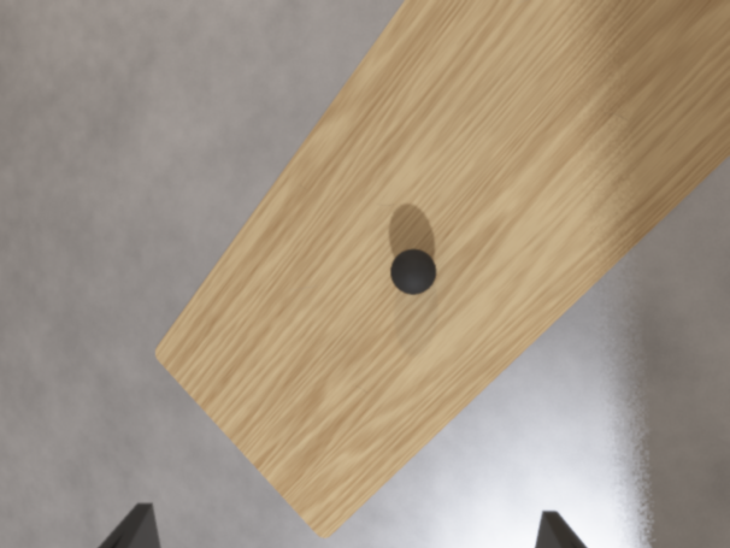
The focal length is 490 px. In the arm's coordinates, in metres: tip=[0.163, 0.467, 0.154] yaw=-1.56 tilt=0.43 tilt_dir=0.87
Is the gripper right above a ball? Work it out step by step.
Ball: pixel (413, 271)
Going straight down, the gripper lands at: (458, 344)
Error right in the picture ≈ -0.024 m
Error up in the picture ≈ 0.048 m
Picture right, in the arm's axes = (cos(yaw), sin(yaw)) = (cos(-1.56), sin(-1.56)) = (0.011, -1.000)
Picture up, in the arm's axes = (-sin(yaw), cos(yaw)) = (1.000, 0.011)
Move = error right × picture right + error up × picture up = -0.024 × (0.011, -1.000) + 0.048 × (1.000, 0.011) = (0.048, 0.025) m
Target = tip + move = (0.163, 0.467) + (0.048, 0.025) = (0.211, 0.492) m
Length of the move = √(0.048² + 0.025²) = 0.054 m
Lined up (within 0.02 m)? 0.054 ≥ 0.02, so no
